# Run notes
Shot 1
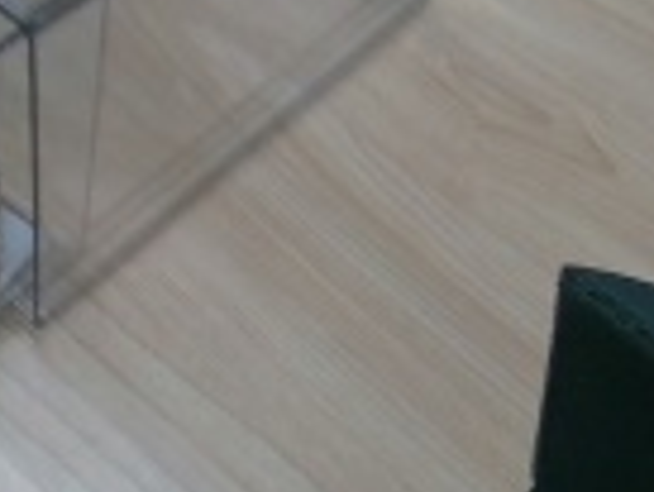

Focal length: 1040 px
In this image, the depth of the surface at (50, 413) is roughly 10 inches.
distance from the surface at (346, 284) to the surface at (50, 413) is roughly 4 inches
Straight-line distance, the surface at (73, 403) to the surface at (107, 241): 2 inches.
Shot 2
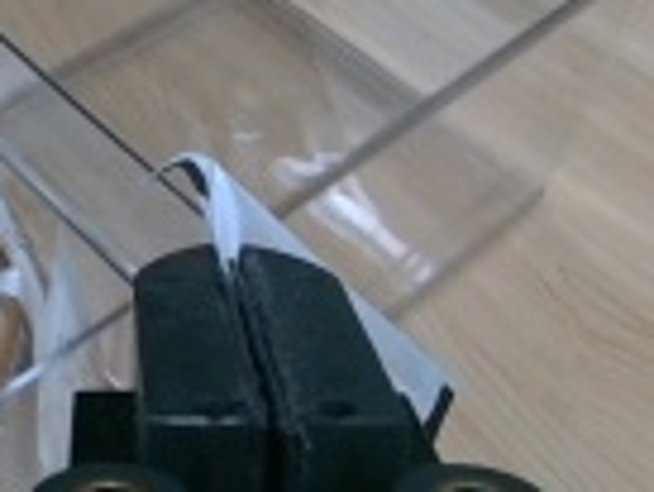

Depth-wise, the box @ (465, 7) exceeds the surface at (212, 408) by 11 inches.
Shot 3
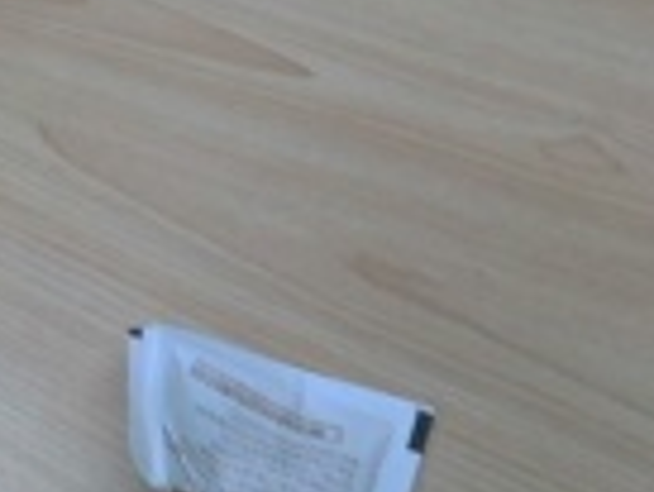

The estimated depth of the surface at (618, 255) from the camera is 10 inches.
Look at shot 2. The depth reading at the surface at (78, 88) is 15 inches.
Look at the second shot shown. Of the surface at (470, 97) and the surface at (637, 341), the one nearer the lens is the surface at (470, 97).
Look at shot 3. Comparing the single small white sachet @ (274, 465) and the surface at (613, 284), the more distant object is the surface at (613, 284).
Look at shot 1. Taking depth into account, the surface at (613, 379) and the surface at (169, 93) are 7 inches apart.
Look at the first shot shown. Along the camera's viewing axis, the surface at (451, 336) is 12 inches out.
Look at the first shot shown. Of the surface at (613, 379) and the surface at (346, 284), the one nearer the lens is the surface at (613, 379).
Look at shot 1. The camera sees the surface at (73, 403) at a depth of 10 inches.
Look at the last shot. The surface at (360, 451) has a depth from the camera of 9 inches.
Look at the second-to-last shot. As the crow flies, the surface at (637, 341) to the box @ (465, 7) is 5 inches.
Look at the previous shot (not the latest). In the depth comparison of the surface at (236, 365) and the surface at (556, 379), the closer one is the surface at (236, 365).
